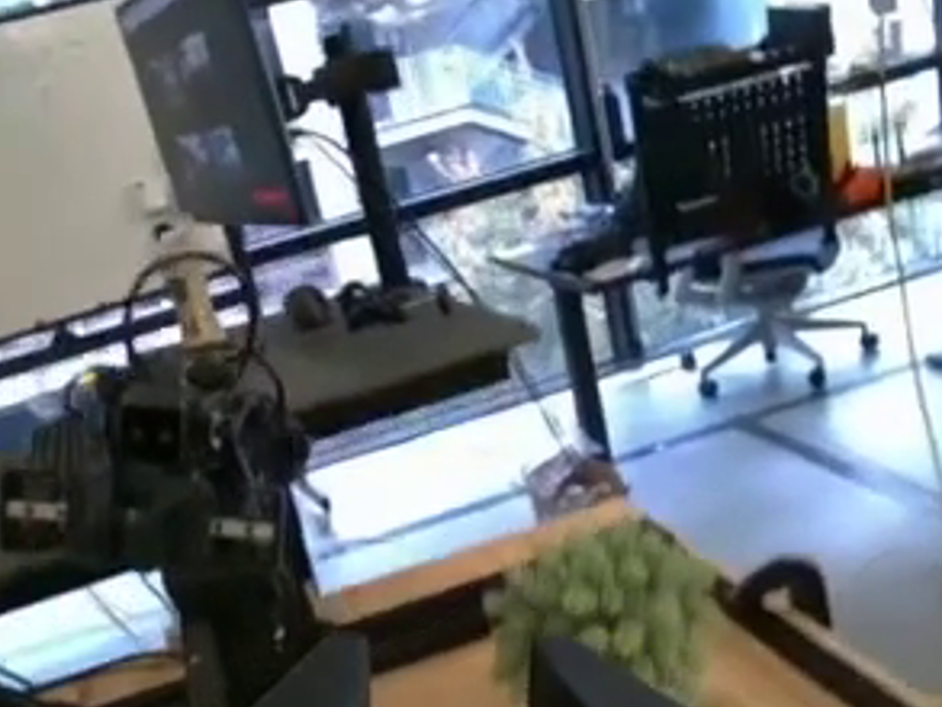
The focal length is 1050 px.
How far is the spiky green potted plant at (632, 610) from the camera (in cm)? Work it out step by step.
True span ≈ 14.5 cm
Endpoints: (490, 600), (714, 617)
Apparent span = √((714 - 490)² + (617 - 600)²) = 225 px
Distance from the camera = focal length × true span / apparent span = 1050 × 14.5 / 225 = 67.7 cm
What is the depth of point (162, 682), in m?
0.94
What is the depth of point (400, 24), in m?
3.46
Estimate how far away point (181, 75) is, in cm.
141.1
